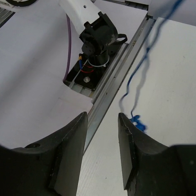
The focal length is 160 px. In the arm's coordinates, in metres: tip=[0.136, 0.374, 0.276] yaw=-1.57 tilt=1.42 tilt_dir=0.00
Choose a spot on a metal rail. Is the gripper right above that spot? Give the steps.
Metal rail: pixel (107, 96)
Going straight down, the gripper lands at: (108, 162)
Error right in the picture: about -0.005 m
Error up in the picture: about 0.176 m
Picture right, in the arm's axes = (cos(yaw), sin(yaw)) = (cos(-1.57), sin(-1.57)) = (0.001, -1.000)
Picture up, in the arm's axes = (-sin(yaw), cos(yaw)) = (1.000, 0.001)
Move = error right * picture right + error up * picture up = -0.005 * (0.001, -1.000) + 0.176 * (1.000, 0.001) = (0.176, 0.005) m
Goal = tip + move = (0.136, 0.374) + (0.176, 0.005) = (0.312, 0.379) m
Length of the move = sqrt(0.176^2 + 0.005^2) = 0.176 m
Lined up (within 0.02 m)? 0.176 >= 0.02, so no
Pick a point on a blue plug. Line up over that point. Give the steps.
Blue plug: pixel (138, 122)
Going straight down, the gripper lands at: (108, 162)
Error right in the picture: about 0.074 m
Error up in the picture: about 0.094 m
Picture right, in the arm's axes = (cos(yaw), sin(yaw)) = (cos(-1.57), sin(-1.57)) = (0.001, -1.000)
Picture up, in the arm's axes = (-sin(yaw), cos(yaw)) = (1.000, 0.001)
Move = error right * picture right + error up * picture up = 0.074 * (0.001, -1.000) + 0.094 * (1.000, 0.001) = (0.094, -0.074) m
Goal = tip + move = (0.136, 0.374) + (0.094, -0.074) = (0.230, 0.300) m
Length of the move = sqrt(0.094^2 + (-0.074)^2) = 0.120 m
Lined up before moving (within 0.02 m)? 0.120 >= 0.02, so no
